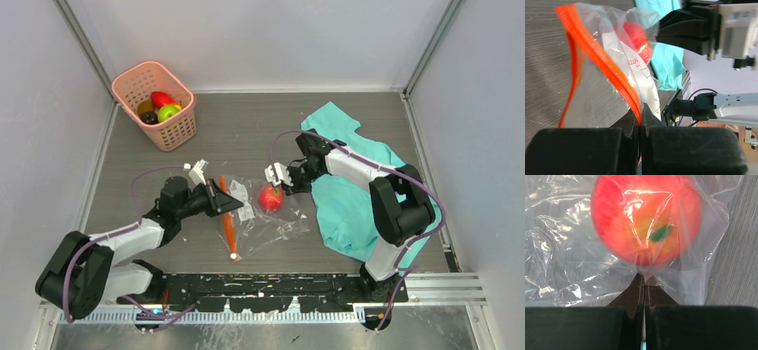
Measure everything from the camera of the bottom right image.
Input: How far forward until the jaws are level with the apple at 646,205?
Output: The apple at 646,205 is 11 mm ahead.
